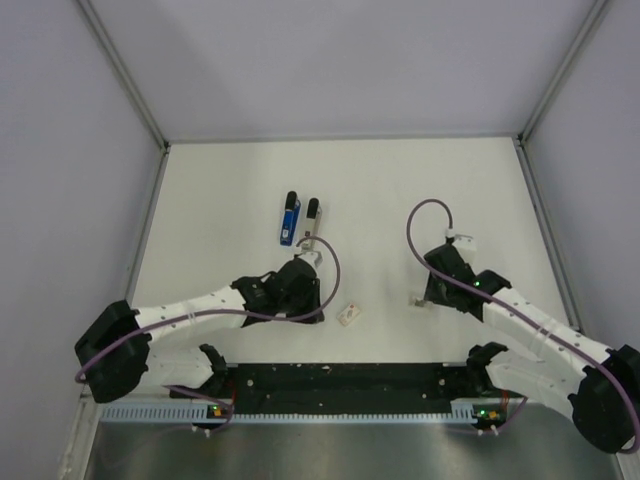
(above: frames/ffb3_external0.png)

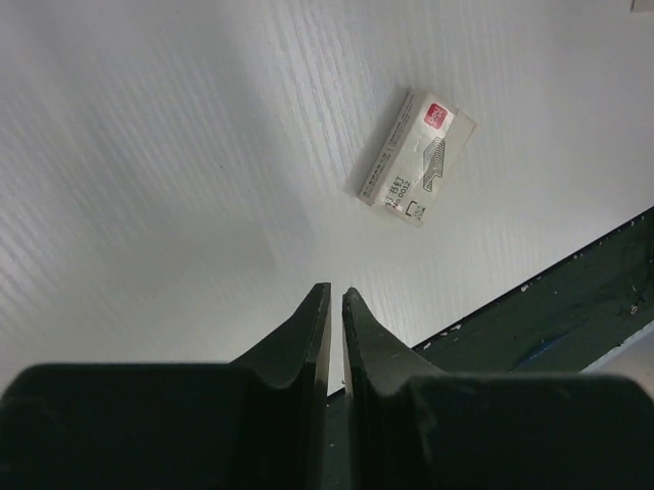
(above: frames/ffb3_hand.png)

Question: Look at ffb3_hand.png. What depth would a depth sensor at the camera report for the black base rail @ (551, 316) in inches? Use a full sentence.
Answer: From the lens, the black base rail @ (551, 316) is about 11.1 inches away.

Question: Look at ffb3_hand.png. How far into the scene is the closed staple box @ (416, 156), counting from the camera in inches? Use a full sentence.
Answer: The range from the camera to the closed staple box @ (416, 156) is 6.7 inches.

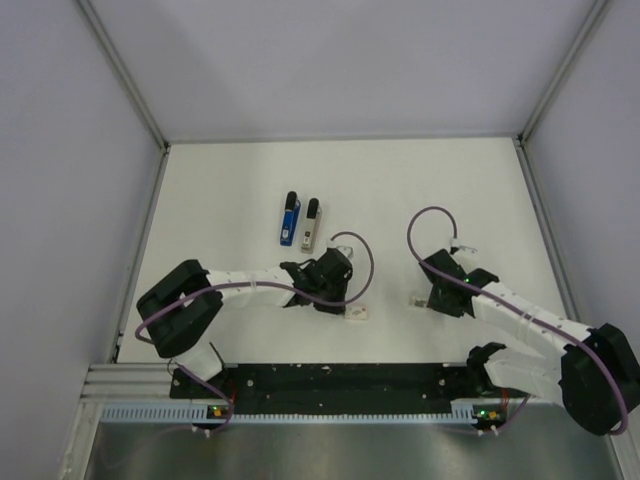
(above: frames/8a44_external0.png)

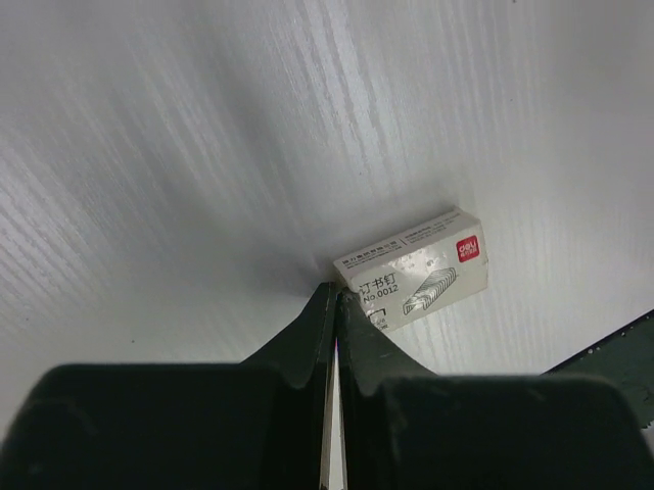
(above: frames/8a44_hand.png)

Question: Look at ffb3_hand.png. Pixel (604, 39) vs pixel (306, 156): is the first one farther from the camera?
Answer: Yes

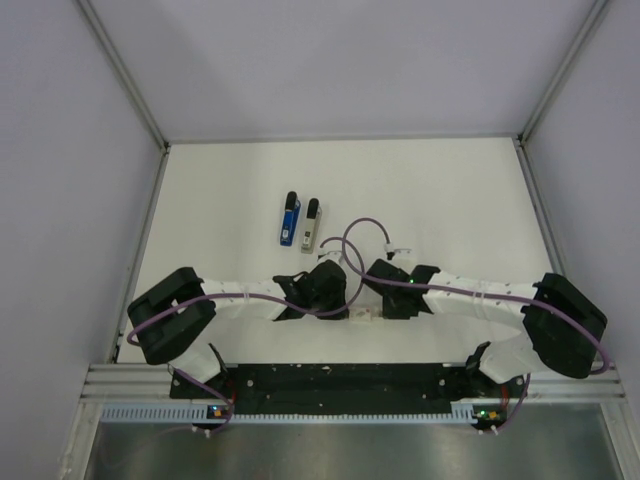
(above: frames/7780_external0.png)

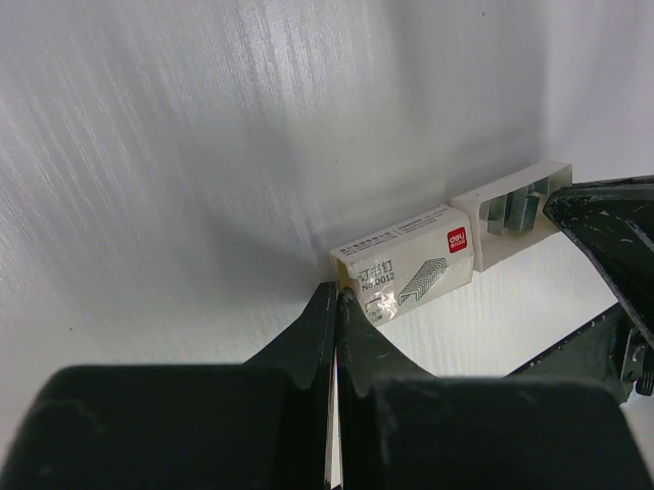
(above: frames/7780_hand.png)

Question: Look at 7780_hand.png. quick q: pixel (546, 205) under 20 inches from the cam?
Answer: Yes

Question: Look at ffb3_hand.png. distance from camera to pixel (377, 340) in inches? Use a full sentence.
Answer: Looking through the camera, pixel (377, 340) is about 3.6 inches away.

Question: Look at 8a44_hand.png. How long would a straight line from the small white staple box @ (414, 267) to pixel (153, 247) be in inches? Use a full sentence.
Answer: In the real scene, the small white staple box @ (414, 267) and pixel (153, 247) are separated by 3.3 inches, point to point.

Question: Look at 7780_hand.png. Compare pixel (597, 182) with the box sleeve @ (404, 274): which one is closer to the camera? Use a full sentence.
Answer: The nearer to the camera, of pixel (597, 182) and the box sleeve @ (404, 274), is the box sleeve @ (404, 274).

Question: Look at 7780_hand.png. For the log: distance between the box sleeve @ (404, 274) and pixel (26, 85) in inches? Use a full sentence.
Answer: A straight line from the box sleeve @ (404, 274) to pixel (26, 85) would be 4.5 inches long.

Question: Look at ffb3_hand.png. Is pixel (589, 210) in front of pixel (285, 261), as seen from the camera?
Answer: No

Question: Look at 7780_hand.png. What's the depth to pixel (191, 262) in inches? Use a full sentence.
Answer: The z-distance from the camera to pixel (191, 262) is 4.8 inches.

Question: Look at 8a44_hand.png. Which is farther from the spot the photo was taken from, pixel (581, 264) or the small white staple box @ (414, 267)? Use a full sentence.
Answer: Between pixel (581, 264) and the small white staple box @ (414, 267), the object deeper in the scene is pixel (581, 264).

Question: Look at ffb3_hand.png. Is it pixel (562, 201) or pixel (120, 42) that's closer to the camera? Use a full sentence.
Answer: Checking pixel (562, 201) against pixel (120, 42), the one with less depth is pixel (120, 42).

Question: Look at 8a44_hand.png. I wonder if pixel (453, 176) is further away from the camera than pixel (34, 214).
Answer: Yes

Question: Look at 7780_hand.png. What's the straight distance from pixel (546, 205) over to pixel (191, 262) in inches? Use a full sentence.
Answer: The direct distance between pixel (546, 205) and pixel (191, 262) works out to 5.6 inches.

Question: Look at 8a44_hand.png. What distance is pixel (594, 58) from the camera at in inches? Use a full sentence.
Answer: The depth of pixel (594, 58) is 5.6 inches.

